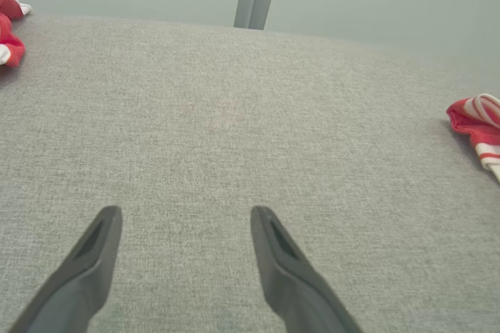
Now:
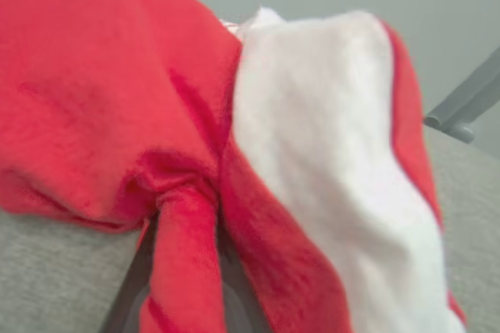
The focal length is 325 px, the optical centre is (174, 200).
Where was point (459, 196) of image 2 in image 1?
[112, 29]
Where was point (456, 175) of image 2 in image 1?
[116, 25]
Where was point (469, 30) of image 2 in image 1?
out of view
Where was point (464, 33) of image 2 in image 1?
out of view
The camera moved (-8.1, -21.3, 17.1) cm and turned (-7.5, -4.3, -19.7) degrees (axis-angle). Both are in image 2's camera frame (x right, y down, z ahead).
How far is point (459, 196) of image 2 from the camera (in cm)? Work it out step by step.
In image 1: (112, 29)
Lens distortion: too large to triangulate
Depth: about 12.1 cm
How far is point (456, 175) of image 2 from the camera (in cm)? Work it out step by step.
In image 1: (116, 25)
Lens distortion: too large to triangulate
Depth: about 12.9 cm
